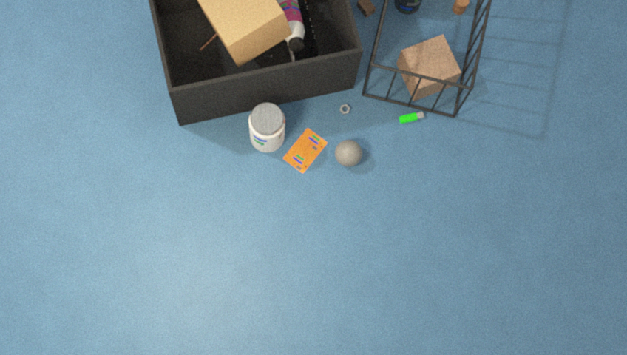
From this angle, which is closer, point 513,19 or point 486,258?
point 486,258

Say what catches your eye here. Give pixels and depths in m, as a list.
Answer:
- ball (348, 153): 1.944 m
- jar (267, 127): 1.869 m

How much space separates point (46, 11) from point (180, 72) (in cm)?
32.2

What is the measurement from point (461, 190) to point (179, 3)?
2.351 ft

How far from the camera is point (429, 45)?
1.979 m

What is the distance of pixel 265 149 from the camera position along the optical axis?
1.968m

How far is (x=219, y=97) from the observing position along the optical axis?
1.882 metres

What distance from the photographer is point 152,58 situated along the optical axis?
2.034 metres

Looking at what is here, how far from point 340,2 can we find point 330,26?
160 mm

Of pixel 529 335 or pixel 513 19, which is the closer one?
pixel 529 335

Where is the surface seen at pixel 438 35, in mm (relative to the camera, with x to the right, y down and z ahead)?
(262, -296, 1986)

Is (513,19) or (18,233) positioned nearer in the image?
(18,233)

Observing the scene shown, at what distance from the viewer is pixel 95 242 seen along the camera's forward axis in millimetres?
1934

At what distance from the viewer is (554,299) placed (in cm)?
194.7

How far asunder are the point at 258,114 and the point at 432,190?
15.97 inches

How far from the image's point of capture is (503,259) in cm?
196.2

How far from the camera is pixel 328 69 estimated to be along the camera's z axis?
74.03 inches

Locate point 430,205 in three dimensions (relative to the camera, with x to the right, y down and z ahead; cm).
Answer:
(24.5, 5.8, 198.3)
